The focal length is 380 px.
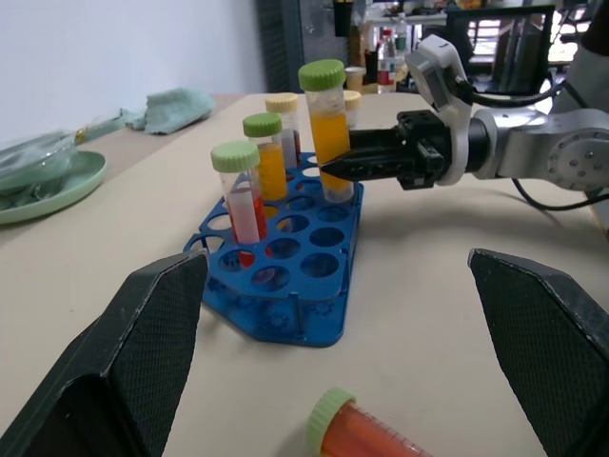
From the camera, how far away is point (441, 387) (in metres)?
0.224

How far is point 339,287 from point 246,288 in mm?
65

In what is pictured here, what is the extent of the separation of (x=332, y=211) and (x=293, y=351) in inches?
5.29

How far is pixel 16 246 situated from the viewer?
42.1 centimetres

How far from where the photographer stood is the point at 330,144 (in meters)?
0.329

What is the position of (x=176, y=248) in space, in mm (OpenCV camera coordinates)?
(-135, 21, 385)

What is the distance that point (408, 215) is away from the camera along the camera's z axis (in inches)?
15.48

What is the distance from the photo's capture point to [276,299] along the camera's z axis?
0.252m

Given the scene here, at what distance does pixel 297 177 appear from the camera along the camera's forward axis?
1.306 ft

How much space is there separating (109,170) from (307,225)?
16.76 inches

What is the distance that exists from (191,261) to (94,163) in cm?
57.4

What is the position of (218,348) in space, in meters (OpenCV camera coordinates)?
(-0.064, 0.087, 0.268)

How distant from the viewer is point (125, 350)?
0.060m

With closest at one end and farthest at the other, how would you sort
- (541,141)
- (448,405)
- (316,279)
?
(448,405) < (316,279) < (541,141)

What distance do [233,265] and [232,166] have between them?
7.7 cm

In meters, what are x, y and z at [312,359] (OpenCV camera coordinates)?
(0.003, 0.088, 0.252)

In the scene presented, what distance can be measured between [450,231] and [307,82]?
0.192m

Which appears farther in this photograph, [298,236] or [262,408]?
[298,236]

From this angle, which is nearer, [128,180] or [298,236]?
[298,236]

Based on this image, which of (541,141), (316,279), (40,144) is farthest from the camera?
(40,144)

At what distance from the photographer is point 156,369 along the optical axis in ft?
0.228

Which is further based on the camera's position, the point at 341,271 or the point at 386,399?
the point at 341,271

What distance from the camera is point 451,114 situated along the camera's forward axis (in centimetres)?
30.8
